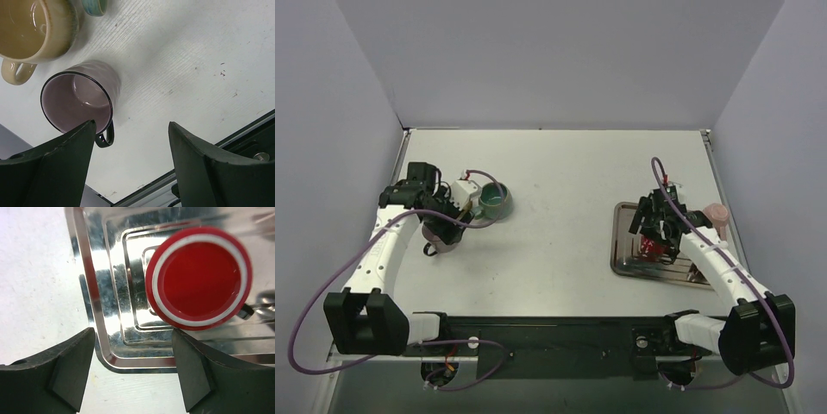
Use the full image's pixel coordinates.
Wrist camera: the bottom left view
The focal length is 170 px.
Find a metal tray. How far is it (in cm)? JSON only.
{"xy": [93, 300], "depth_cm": 23.6}
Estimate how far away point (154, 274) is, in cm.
13.8
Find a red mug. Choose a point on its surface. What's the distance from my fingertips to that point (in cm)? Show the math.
Where the fingertips would meet: pixel (133, 331), depth ≈ 14.9 cm
Red mug: pixel (199, 278), depth ≈ 13.5 cm
Ahead = object depth - fingertip depth = 13.5 - 14.9 = -1.4 cm
Right of the fingertips ≈ 5.3 cm
Down from the fingertips ≈ -4.4 cm
Distance = √(ahead² + right² + down²) = √((-1.4)² + 5.3² + (-4.4)²) = 7.0 cm
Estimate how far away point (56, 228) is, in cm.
21.8
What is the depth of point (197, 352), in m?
0.090
